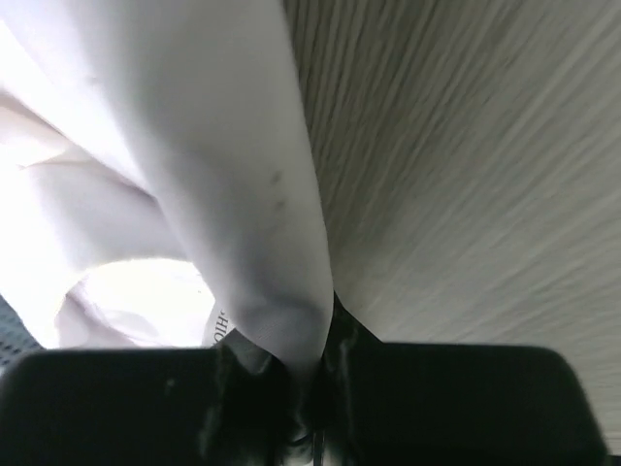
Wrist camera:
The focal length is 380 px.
point (237, 130) depth value:
78 mm
nearer to lens (point (72, 364) / point (397, 208)):
point (72, 364)
measured depth of point (104, 182):
116 mm
point (382, 136) distance to camera:
91 mm
camera range to point (235, 92):
74 mm
point (198, 96) depth (from camera):
72 mm
